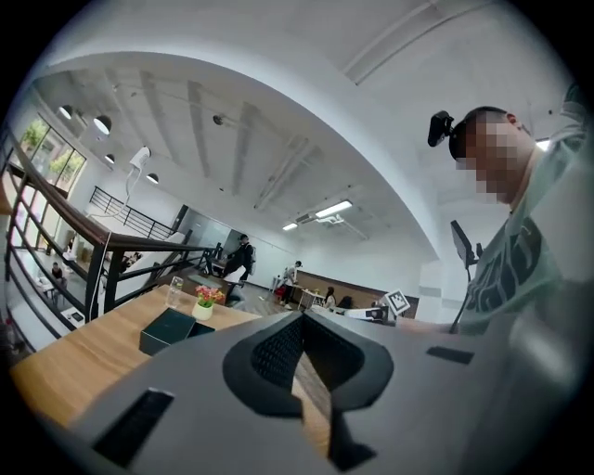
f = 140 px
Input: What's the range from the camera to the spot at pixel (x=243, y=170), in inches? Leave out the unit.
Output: 157.0
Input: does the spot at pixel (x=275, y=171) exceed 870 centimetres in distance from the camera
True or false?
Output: false
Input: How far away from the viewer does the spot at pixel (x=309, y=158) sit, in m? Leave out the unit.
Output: 2.675
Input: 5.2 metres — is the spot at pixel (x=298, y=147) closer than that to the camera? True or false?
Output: true
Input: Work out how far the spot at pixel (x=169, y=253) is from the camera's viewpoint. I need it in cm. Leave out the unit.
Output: 372.4
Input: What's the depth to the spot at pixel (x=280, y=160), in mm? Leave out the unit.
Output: 3110
